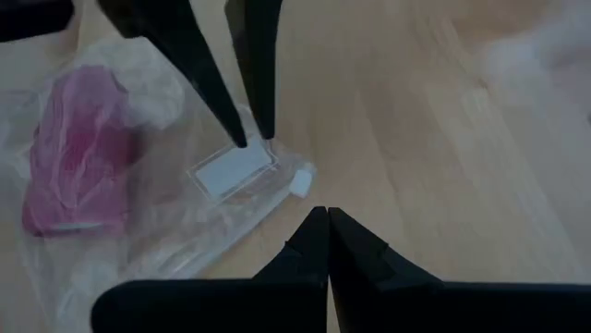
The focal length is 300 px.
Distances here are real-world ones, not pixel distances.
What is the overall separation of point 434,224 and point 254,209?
0.354 ft

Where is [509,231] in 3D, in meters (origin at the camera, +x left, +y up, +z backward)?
(-0.121, -0.037, -0.171)

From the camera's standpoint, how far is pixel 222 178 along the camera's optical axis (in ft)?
0.643

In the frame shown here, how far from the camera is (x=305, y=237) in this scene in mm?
79

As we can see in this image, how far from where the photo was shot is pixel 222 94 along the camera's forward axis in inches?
5.14

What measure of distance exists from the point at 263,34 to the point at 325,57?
0.110 m

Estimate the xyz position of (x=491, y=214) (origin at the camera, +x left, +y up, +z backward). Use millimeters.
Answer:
(-114, -27, -175)

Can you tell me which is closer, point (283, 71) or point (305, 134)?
point (305, 134)

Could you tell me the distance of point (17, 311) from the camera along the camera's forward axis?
0.171 metres

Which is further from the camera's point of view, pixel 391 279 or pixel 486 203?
pixel 486 203

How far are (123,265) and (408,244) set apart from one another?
0.554ft

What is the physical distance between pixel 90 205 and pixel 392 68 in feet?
0.748

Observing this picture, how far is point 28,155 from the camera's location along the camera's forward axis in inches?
8.35

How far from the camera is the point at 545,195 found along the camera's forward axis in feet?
0.582

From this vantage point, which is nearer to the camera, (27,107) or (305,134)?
(305,134)

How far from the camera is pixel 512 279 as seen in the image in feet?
0.529

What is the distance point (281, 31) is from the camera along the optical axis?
24.2 cm
